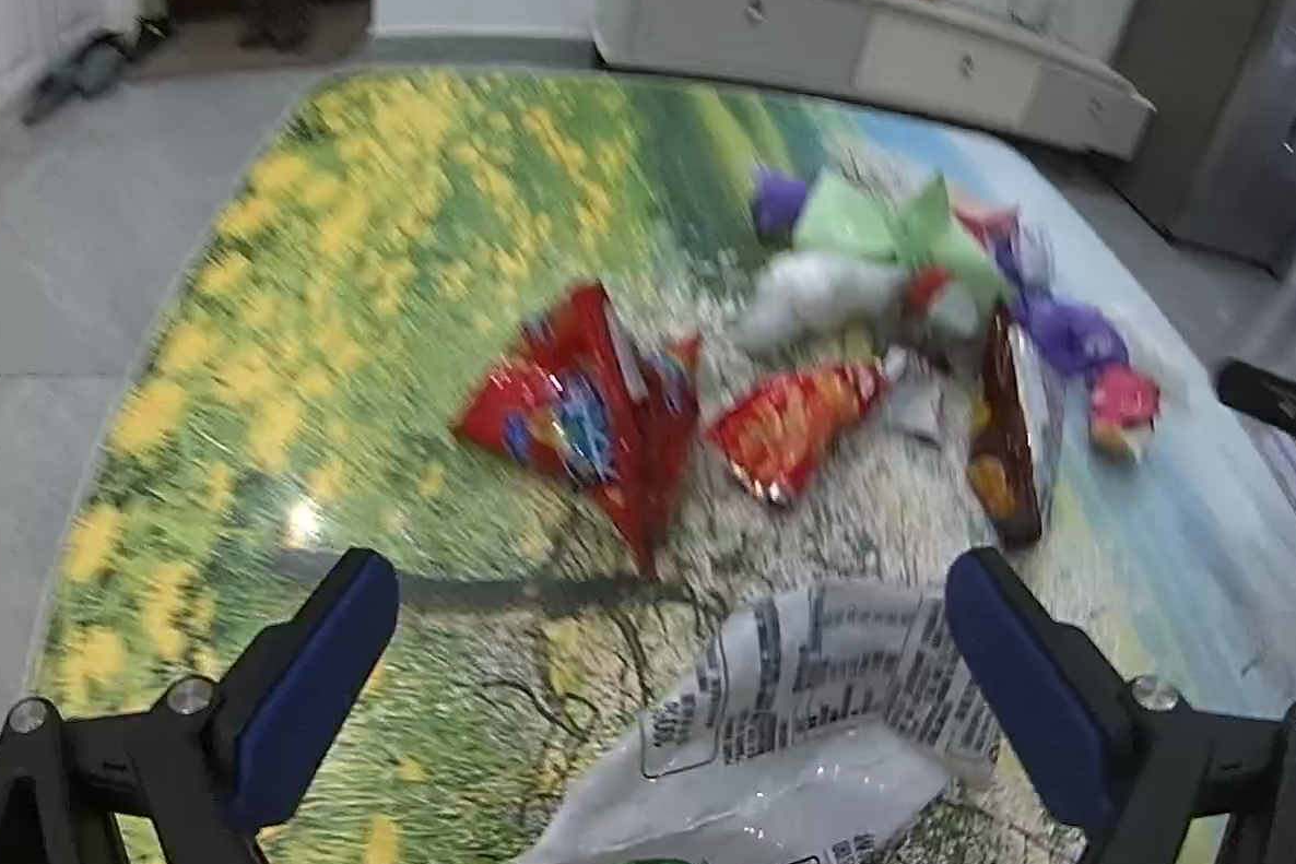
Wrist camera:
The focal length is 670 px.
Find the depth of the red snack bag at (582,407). 20.1 centimetres
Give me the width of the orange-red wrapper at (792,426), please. 3.5 centimetres
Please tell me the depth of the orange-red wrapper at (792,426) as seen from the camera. 22.5 centimetres
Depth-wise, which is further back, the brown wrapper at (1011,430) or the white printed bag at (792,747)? the brown wrapper
